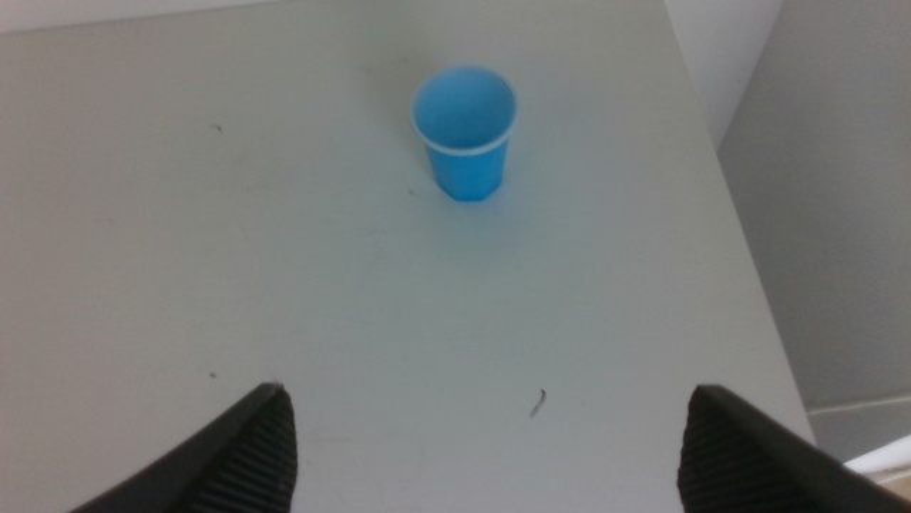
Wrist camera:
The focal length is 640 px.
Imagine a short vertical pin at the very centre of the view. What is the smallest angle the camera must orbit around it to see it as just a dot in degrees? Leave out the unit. 28
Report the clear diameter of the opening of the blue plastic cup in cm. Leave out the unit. 6.4
